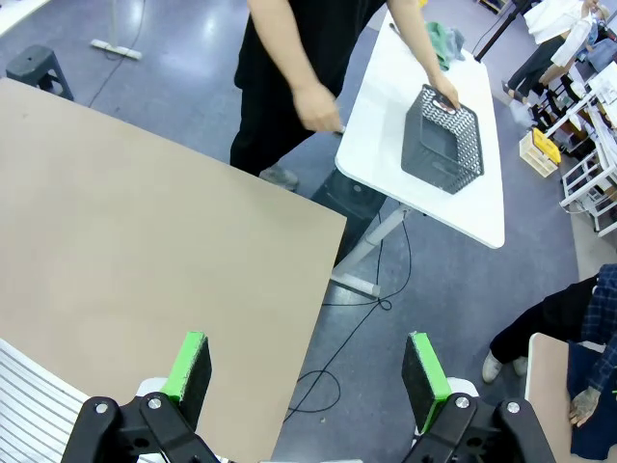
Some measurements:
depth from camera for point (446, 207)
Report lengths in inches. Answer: ~38.6 in
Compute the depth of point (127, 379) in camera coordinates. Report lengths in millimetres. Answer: ~556 mm
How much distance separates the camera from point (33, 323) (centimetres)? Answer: ~52.8 cm
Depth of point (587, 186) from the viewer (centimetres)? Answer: ~252.3 cm
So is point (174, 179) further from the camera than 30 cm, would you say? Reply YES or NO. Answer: YES
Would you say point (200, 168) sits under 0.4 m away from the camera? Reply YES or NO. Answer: NO
